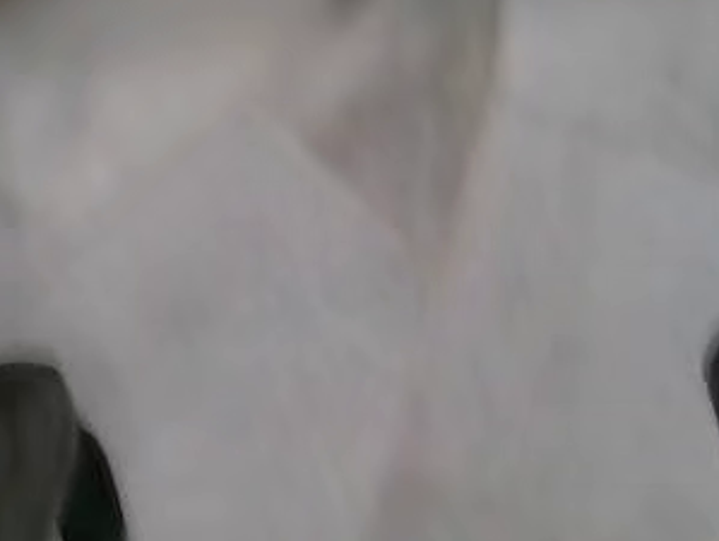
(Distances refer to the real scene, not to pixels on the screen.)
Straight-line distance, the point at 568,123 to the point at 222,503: 34 cm.
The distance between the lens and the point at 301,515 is 64 cm.
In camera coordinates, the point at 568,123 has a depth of 68 cm.
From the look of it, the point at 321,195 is 64 cm from the camera.
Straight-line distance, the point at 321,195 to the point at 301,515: 21 cm.
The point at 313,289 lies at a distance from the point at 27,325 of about 19 cm.
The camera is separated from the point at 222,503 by 63 cm.
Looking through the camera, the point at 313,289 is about 64 cm away.
